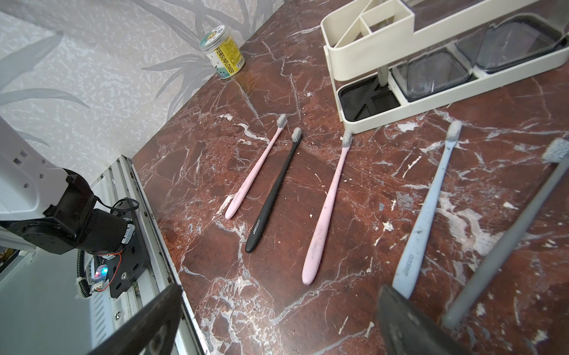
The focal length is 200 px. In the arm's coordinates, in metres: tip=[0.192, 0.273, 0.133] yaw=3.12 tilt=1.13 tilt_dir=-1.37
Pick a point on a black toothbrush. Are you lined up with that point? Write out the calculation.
Black toothbrush: pixel (261, 219)
Going straight down, the gripper lands at: (335, 312)
Offset right in the picture ≈ -0.079 m
Offset up in the picture ≈ 0.097 m
Picture right, in the arm's axes = (cos(yaw), sin(yaw)) = (cos(3.12), sin(3.12)) = (-1.000, 0.022)
Picture up, in the arm's axes = (-sin(yaw), cos(yaw)) = (-0.022, -1.000)
Move = offset right * picture right + offset up * picture up = -0.079 * (-1.000, 0.022) + 0.097 * (-0.022, -1.000) = (0.077, -0.099) m
New position = tip + move = (0.192, 0.273) + (0.077, -0.099) = (0.269, 0.174) m
Distance to move = sqrt(0.077^2 + (-0.099)^2) = 0.125 m
Lined up (within 0.02 m)? 0.125 >= 0.02, so no
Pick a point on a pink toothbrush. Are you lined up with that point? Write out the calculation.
Pink toothbrush: pixel (319, 238)
Going straight down, the gripper lands at: (335, 312)
Offset right in the picture ≈ -0.006 m
Offset up in the picture ≈ 0.064 m
Picture right, in the arm's axes = (cos(yaw), sin(yaw)) = (cos(3.12), sin(3.12)) = (-1.000, 0.022)
Picture up, in the arm's axes = (-sin(yaw), cos(yaw)) = (-0.022, -1.000)
Move = offset right * picture right + offset up * picture up = -0.006 * (-1.000, 0.022) + 0.064 * (-0.022, -1.000) = (0.005, -0.064) m
New position = tip + move = (0.192, 0.273) + (0.005, -0.064) = (0.197, 0.209) m
Distance to move = sqrt(0.005^2 + (-0.064)^2) = 0.064 m
Lined up (within 0.02 m)? 0.064 >= 0.02, so no
